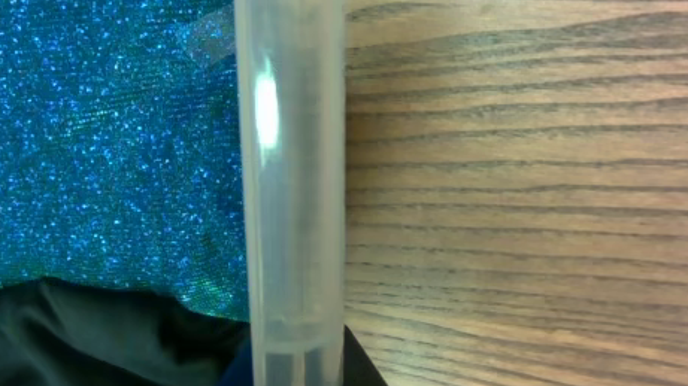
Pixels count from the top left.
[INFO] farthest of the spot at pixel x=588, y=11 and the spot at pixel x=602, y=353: the spot at pixel x=602, y=353
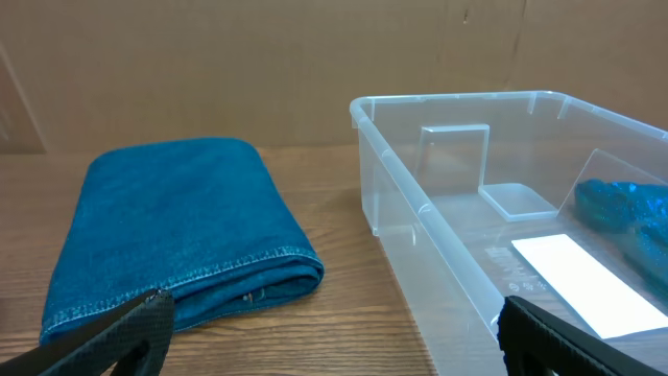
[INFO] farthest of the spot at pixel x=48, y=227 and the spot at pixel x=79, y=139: the spot at pixel x=79, y=139
